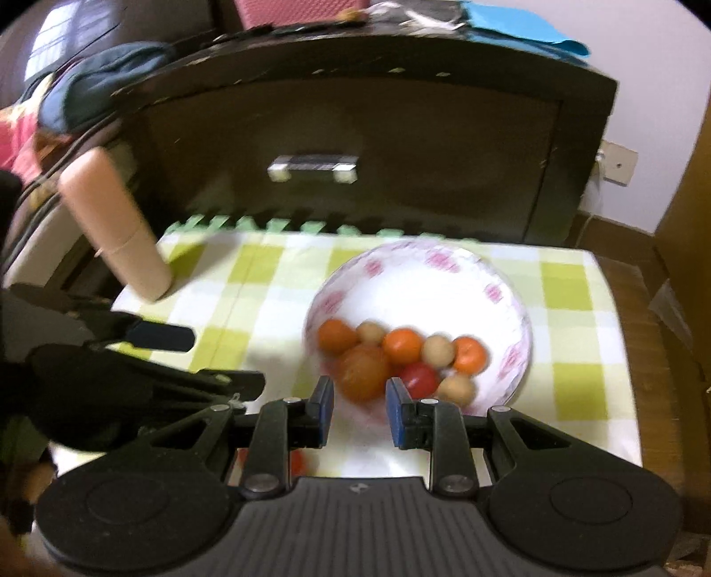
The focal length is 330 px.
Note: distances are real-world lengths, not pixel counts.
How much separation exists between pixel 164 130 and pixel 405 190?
0.299m

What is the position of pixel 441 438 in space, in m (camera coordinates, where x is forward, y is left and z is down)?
(0.075, -0.021, 0.032)

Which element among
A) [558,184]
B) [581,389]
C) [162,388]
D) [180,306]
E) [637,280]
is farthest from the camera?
[637,280]

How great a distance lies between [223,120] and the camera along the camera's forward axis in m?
0.290

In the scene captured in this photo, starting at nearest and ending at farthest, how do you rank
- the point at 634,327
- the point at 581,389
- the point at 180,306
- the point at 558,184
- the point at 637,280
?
the point at 581,389 → the point at 558,184 → the point at 180,306 → the point at 634,327 → the point at 637,280

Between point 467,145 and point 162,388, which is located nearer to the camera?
point 162,388

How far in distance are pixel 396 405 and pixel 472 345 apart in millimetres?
151

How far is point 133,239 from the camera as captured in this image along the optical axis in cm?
27.3

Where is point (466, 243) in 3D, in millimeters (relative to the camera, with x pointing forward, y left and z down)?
(334, -116, -69)

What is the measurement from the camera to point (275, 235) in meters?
0.377

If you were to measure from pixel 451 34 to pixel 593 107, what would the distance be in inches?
5.21

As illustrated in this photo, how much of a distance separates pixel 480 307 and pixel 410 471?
151 millimetres

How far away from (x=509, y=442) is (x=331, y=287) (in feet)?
0.772

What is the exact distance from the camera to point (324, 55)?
21.8 cm

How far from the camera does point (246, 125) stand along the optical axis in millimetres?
293

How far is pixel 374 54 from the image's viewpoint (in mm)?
210

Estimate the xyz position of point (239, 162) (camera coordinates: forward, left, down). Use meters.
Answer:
(0.334, 0.133, -0.166)

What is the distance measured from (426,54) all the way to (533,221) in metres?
0.193

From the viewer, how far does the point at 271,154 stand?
0.317 m

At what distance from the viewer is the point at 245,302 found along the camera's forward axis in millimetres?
330

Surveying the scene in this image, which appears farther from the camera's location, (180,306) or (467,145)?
(180,306)

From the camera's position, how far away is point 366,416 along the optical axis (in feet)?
0.747

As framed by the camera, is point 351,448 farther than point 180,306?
No
